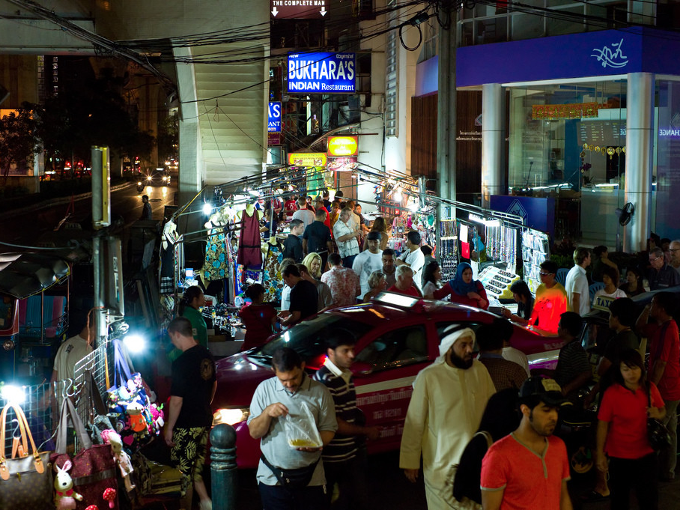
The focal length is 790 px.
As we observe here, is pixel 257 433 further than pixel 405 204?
No

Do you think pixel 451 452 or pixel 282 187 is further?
pixel 282 187

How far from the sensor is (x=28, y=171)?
182ft

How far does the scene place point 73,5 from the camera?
2412 cm

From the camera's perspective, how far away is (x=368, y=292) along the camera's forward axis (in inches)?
436

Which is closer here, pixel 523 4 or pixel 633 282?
pixel 633 282

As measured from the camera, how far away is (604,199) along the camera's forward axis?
22210 mm

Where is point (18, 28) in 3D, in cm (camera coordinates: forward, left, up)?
(2488, 1013, 712)

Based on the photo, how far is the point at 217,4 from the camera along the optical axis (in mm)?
23778

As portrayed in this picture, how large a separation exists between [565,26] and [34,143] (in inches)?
1601

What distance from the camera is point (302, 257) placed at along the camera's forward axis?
46.6 ft

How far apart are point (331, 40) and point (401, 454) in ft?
135

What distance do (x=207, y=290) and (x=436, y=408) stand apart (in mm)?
9337

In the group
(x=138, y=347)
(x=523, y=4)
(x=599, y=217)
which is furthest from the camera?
(x=599, y=217)

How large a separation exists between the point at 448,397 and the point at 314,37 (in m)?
46.3

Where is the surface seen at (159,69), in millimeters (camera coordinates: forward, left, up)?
(29025, 6642, 6821)

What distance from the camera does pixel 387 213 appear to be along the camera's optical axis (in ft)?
67.5

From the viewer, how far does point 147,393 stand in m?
6.92

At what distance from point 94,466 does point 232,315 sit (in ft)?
25.0

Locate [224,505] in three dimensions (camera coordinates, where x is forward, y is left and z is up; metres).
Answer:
(5.54, 0.81, -1.76)

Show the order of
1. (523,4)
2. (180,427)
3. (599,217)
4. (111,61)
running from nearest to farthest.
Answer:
(180,427), (523,4), (599,217), (111,61)

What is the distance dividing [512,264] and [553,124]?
11984 mm

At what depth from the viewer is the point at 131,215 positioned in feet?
130
